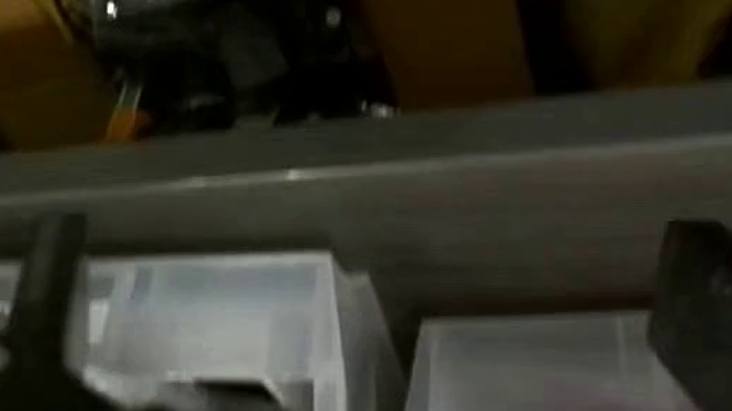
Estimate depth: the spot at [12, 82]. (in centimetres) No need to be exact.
Approximately 70 centimetres.
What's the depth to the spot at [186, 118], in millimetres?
Roughly 689 millimetres from the viewpoint.
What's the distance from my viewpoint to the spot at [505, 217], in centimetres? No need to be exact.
Roughly 37 centimetres from the viewpoint.
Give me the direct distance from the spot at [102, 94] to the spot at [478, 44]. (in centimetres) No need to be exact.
Looks like 26 centimetres.
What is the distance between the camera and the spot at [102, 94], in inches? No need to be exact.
The camera is 28 inches from the spot at [102, 94].
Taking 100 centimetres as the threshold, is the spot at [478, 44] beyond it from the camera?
No
